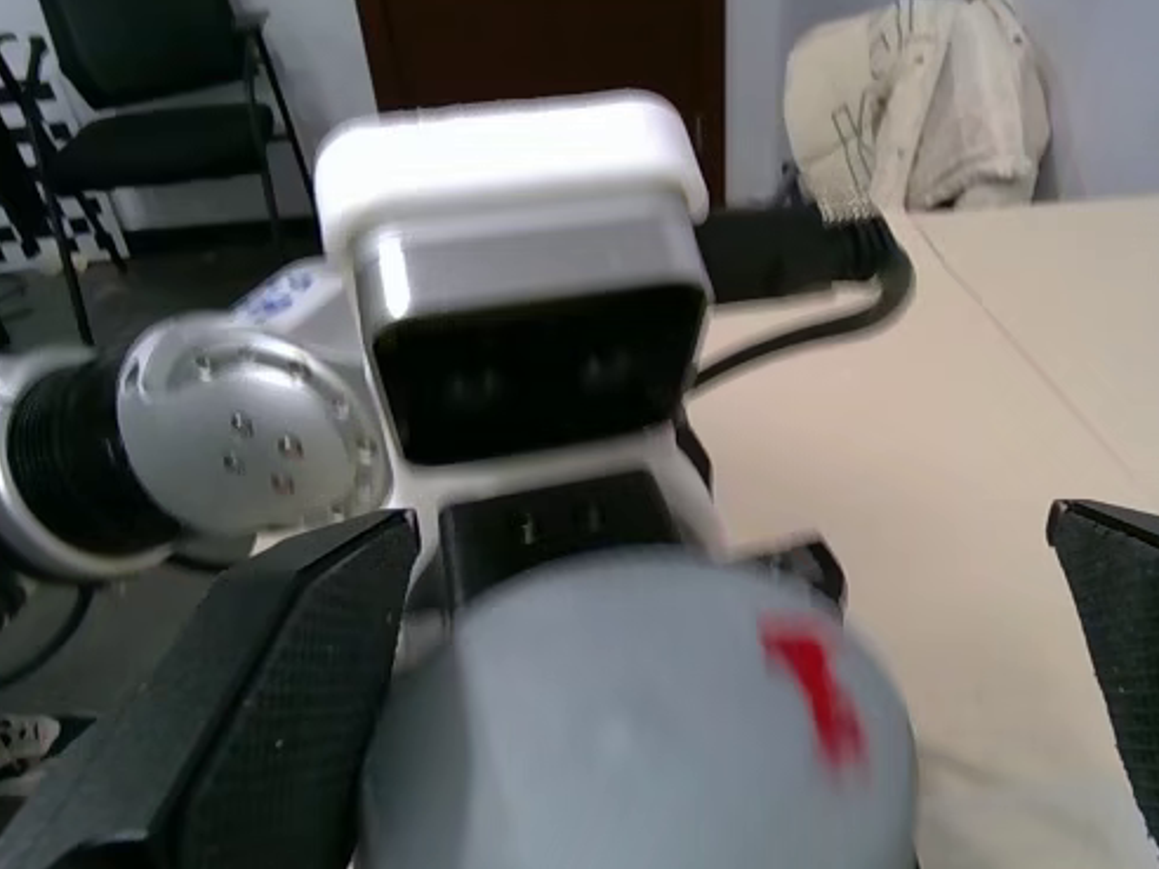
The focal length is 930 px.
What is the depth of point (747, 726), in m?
0.08
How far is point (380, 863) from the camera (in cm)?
7.5
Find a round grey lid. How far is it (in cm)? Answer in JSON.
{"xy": [641, 792], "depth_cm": 7.2}
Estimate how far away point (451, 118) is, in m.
0.11
